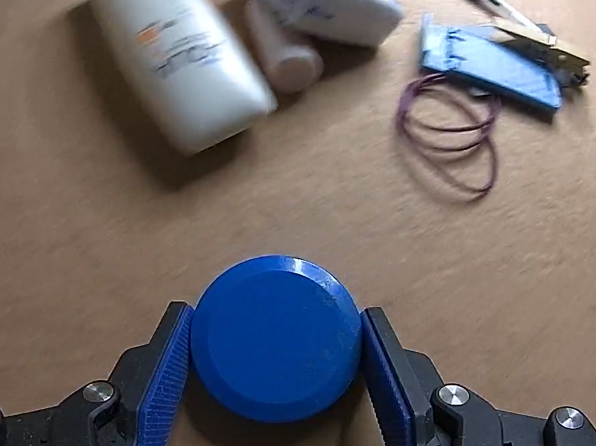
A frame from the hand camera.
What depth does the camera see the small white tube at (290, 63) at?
15.3 centimetres from the camera.
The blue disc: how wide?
About 4.8 centimetres across.
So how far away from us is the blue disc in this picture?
Roughly 11.0 centimetres from the viewpoint.
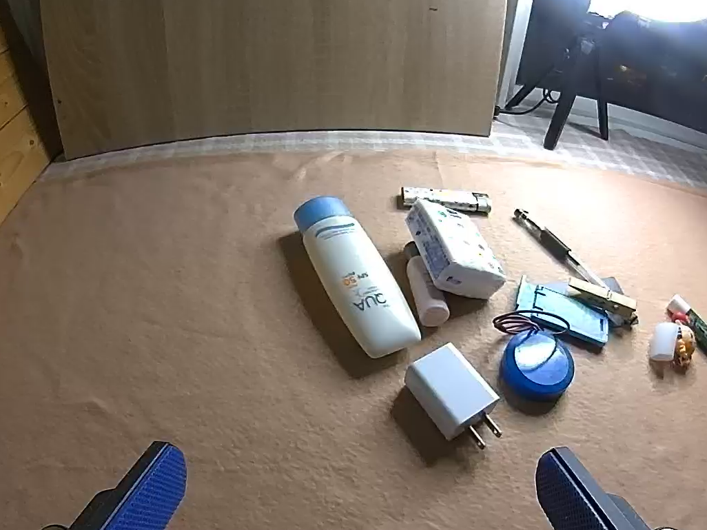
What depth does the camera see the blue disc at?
25.5 centimetres from the camera.
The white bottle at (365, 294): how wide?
About 4.5 centimetres across.
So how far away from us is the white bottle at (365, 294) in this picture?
Roughly 27.2 centimetres from the viewpoint.
